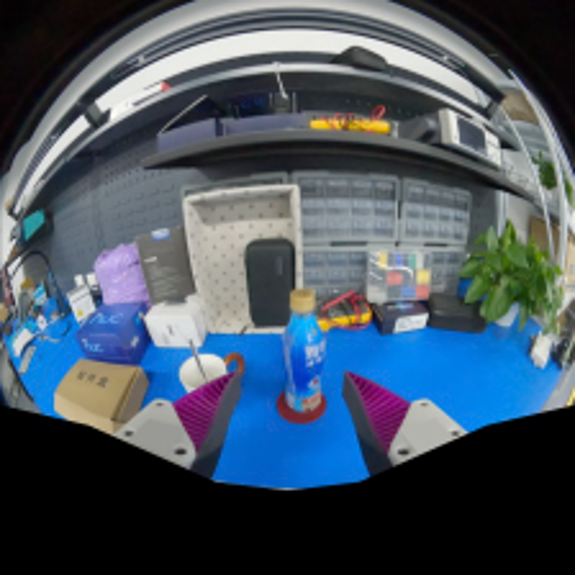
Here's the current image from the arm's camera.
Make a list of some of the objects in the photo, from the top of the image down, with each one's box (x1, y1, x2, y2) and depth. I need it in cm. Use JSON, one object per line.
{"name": "dark gray box", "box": [136, 226, 195, 305], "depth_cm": 50.3}
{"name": "black case", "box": [244, 239, 295, 326], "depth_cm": 48.5}
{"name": "purple bag", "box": [95, 244, 149, 305], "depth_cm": 50.3}
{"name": "blue bottle", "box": [277, 290, 326, 424], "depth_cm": 28.0}
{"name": "black case", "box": [429, 293, 488, 334], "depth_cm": 48.3}
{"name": "white box", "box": [144, 295, 208, 349], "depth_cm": 48.8}
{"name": "blue box", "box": [77, 303, 151, 365], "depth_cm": 38.9}
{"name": "white mug", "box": [180, 354, 244, 393], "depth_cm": 33.9}
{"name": "red coaster", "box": [277, 393, 326, 424], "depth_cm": 34.6}

